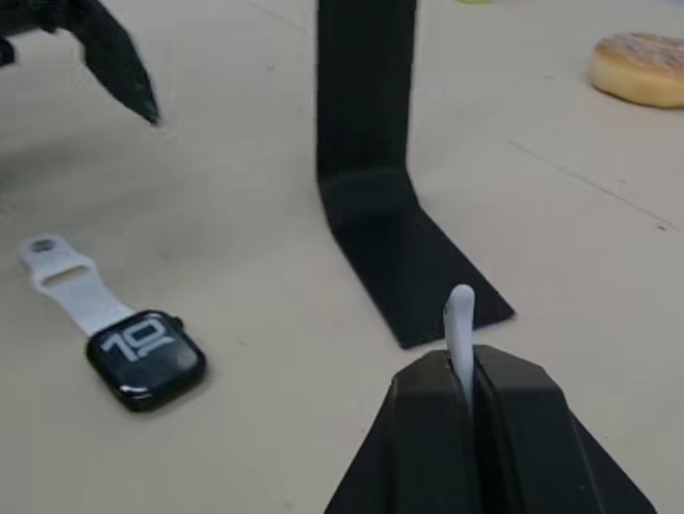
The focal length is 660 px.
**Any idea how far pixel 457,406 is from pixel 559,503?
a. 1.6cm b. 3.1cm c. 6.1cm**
a

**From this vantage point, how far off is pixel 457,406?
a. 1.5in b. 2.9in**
b

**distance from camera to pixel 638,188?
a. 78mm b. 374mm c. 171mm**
b

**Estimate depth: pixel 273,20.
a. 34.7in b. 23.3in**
b

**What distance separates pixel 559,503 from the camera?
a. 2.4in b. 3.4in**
a

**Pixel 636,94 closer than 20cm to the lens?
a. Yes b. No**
b

